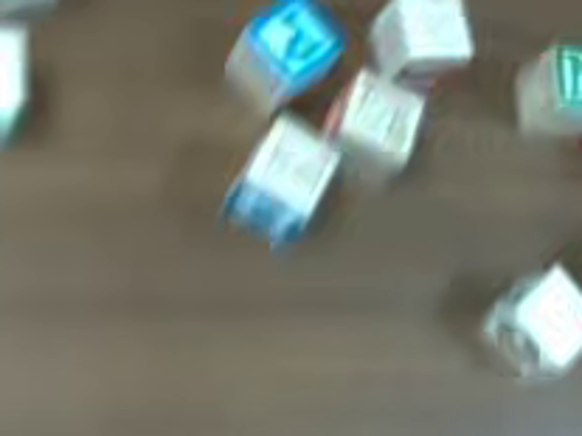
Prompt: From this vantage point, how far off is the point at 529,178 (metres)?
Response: The point at 529,178 is at a depth of 0.416 metres.

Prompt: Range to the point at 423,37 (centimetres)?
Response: In this image, the depth of the point at 423,37 is roughly 38.5 centimetres.

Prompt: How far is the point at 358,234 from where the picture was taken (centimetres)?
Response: The range from the camera to the point at 358,234 is 38.2 centimetres.

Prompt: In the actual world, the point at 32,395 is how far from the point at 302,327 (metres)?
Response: The segment joining the point at 32,395 and the point at 302,327 has a length of 0.107 metres.

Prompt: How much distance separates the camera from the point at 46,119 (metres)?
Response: Seen from the camera, the point at 46,119 lies at a depth of 0.356 metres.

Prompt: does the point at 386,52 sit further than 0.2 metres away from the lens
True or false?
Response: True

